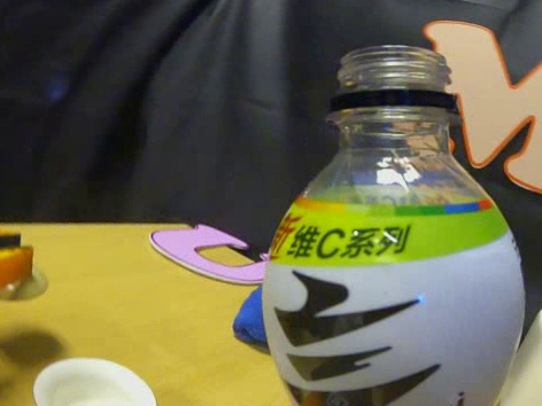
Operator: For this photo, is the point at [357, 7] or the point at [234, 369] closer to the camera?
Robot: The point at [234, 369].
Operator: I'd like the distance from the camera to the point at [402, 310]. I need it in mm. No need to be exact. Write numbers in words.
Robot: Fifty-six millimetres.
Operator: Which one's nearer, the point at [394, 350] or the point at [157, 196]?
Robot: The point at [394, 350].
Operator: How far does the camera sit from the point at [451, 112] (mm)? No need to be exact. Write numbers in words.
Robot: Seventy-four millimetres.
